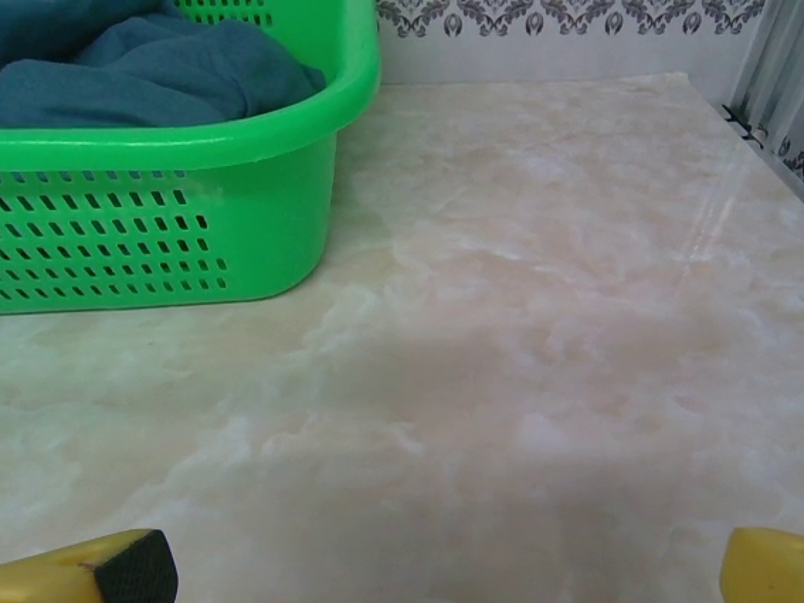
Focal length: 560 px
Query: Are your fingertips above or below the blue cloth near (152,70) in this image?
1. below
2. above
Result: 1
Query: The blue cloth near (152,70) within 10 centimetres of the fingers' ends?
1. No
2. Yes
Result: 1
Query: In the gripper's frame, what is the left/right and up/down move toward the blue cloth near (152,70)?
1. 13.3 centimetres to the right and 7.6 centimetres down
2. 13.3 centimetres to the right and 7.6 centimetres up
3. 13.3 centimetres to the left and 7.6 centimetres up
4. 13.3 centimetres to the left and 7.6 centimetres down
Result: 3
